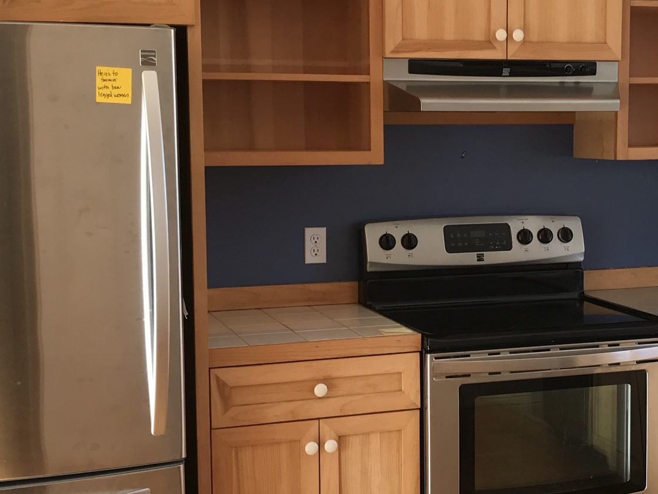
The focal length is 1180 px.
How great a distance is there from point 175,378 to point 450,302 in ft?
3.39

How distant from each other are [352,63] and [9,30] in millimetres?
1150

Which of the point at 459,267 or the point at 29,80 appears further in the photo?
the point at 459,267

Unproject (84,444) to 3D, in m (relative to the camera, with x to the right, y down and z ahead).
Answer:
(-0.54, 0.44, 2.69)

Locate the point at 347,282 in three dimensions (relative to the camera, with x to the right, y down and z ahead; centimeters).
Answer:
(6, 11, 362)

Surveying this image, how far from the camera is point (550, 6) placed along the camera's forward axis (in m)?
3.38

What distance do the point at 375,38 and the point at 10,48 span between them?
3.48 ft

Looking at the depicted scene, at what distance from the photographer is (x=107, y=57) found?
8.68ft

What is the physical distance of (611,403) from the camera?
3.21 metres

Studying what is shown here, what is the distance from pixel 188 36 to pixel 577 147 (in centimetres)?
145

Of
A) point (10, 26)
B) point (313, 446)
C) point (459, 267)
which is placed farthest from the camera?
point (459, 267)

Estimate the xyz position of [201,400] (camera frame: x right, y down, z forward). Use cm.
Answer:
(-31, 38, 294)

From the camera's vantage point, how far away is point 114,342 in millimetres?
2696

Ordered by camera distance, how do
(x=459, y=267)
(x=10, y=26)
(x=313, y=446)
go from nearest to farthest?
(x=10, y=26)
(x=313, y=446)
(x=459, y=267)

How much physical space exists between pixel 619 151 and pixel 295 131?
0.98m

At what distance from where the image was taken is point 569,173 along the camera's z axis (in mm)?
3786

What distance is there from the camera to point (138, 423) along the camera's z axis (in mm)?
2729

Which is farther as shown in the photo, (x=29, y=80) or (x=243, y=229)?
(x=243, y=229)

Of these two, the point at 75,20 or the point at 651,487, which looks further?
the point at 651,487

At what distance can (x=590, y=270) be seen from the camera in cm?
383

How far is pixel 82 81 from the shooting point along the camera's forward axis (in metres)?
2.63

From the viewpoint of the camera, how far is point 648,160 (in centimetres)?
372

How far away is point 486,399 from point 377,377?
30cm
